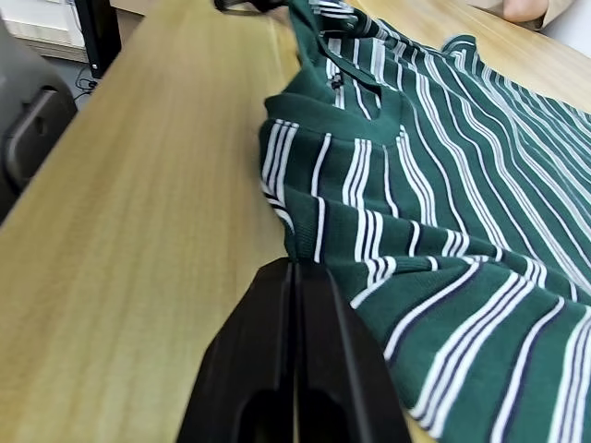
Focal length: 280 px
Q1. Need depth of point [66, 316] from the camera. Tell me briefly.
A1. Somewhere near 9.4 cm.

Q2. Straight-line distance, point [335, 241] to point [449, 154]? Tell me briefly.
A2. About 13.9 cm.

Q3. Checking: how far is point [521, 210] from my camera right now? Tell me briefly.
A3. It's about 18.6 cm away.

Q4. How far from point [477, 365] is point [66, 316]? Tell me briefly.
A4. It's about 14.9 cm.

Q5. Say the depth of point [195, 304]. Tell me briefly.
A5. 10.7 cm, roughly.

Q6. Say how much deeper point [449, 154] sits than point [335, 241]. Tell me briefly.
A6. Estimated 8.2 cm.

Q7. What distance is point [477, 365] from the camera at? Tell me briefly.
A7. About 10.7 cm from the camera.

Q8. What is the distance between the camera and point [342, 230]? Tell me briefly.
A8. Maybe 12.4 cm.

